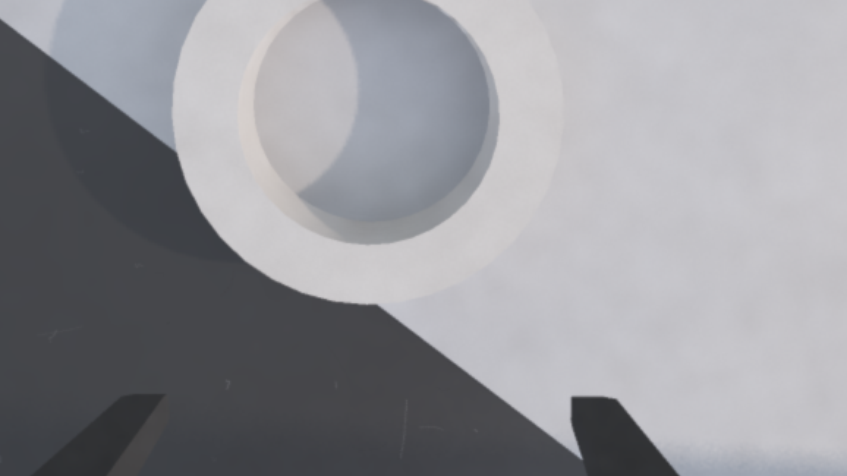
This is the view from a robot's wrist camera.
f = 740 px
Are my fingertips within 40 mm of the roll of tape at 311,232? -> no
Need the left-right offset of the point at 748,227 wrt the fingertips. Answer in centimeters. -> right by 11.7 cm
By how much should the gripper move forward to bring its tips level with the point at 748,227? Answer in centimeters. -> about 12.7 cm
